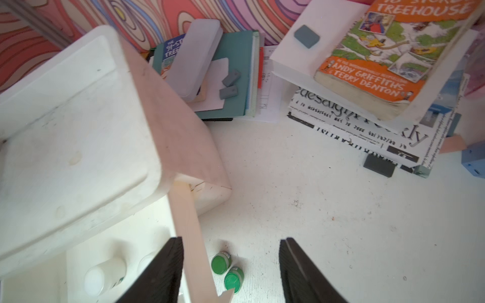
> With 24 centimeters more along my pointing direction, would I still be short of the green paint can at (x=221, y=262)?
no
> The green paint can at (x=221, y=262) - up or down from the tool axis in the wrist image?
down
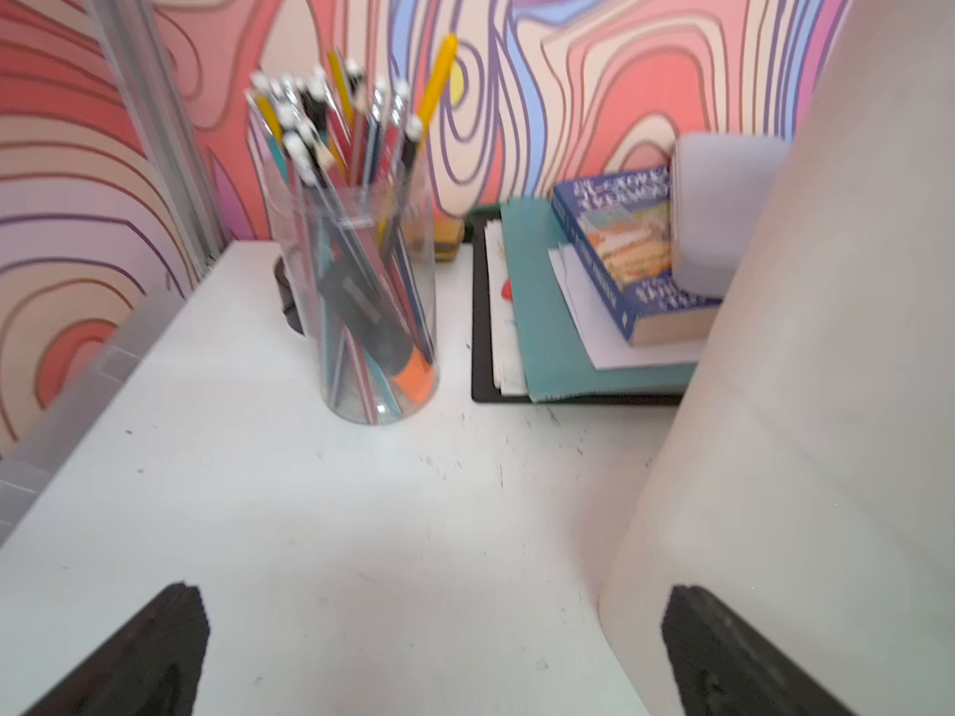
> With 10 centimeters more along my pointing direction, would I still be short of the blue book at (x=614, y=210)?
yes
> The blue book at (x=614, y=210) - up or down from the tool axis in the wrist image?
up
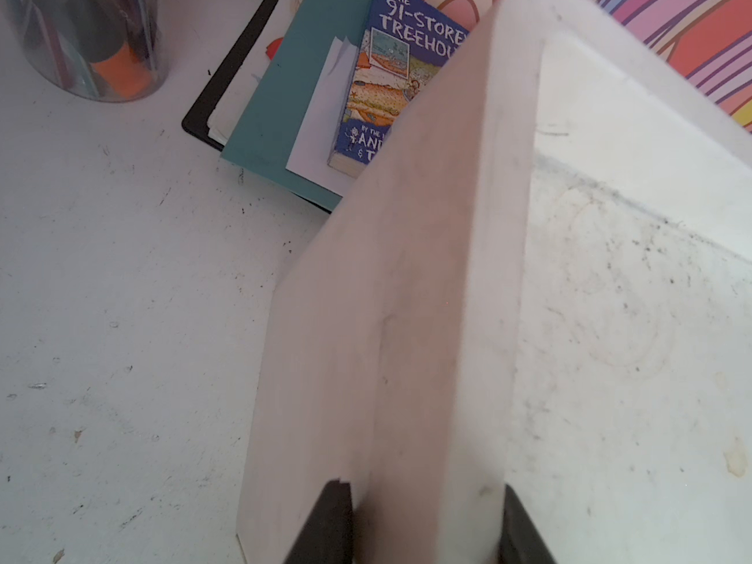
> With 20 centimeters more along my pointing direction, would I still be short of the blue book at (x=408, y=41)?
yes
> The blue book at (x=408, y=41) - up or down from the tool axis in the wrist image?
up
